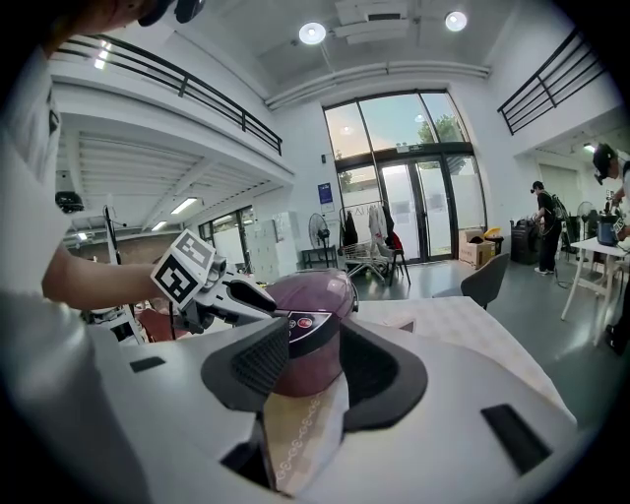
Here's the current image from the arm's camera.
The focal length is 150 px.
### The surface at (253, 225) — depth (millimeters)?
3567 millimeters.

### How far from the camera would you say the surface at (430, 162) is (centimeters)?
265.7 centimeters.

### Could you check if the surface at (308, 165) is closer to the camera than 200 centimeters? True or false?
False.

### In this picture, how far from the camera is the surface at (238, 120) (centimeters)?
211.9 centimeters.

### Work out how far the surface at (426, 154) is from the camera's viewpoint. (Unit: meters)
2.617 meters.

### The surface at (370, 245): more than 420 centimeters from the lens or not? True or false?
False.

